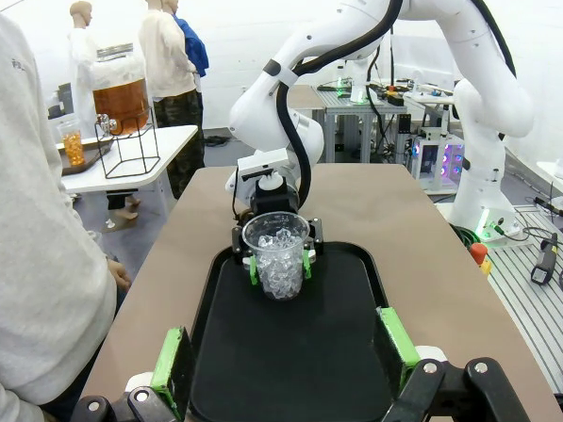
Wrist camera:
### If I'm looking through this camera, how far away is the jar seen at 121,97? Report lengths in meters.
Estimated at 0.795 m.

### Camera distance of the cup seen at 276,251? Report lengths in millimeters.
Maybe 429 mm.

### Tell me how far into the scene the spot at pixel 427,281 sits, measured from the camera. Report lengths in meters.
About 0.510 m from the camera.

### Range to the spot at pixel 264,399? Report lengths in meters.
Estimated at 0.341 m.

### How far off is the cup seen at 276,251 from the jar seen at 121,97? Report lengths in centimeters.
Just about 65.6 cm.

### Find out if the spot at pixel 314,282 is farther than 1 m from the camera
No.

